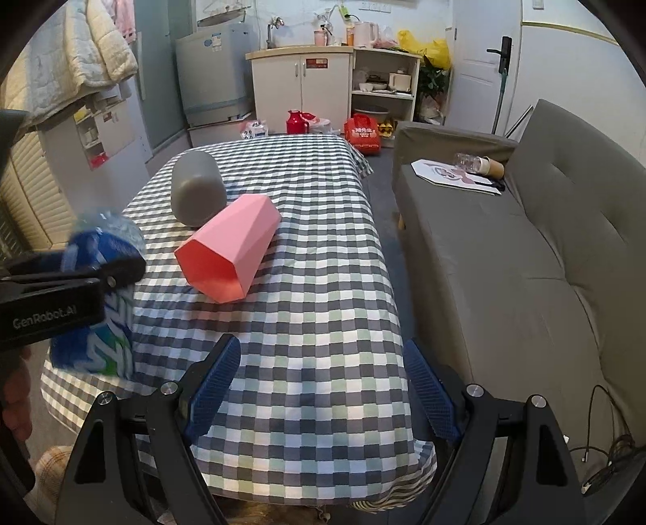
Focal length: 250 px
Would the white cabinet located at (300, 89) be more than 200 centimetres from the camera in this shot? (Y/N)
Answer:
N
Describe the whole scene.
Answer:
A gripper with blue-padded jaws is over a table in a lived-in room, with a pink faceted cup and a grey rounded object lying on the cloth. A grey sofa runs along the right side, and cabinets and shelves stand at the back. At the left, another gripper is holding a bottle with a blue and green label.
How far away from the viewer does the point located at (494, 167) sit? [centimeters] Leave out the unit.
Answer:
77.5
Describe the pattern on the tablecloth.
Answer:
It has a dark and white checked gingham pattern.
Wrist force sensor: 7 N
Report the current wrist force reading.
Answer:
7 N
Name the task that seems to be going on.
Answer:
Handling a bottle and cups at a table
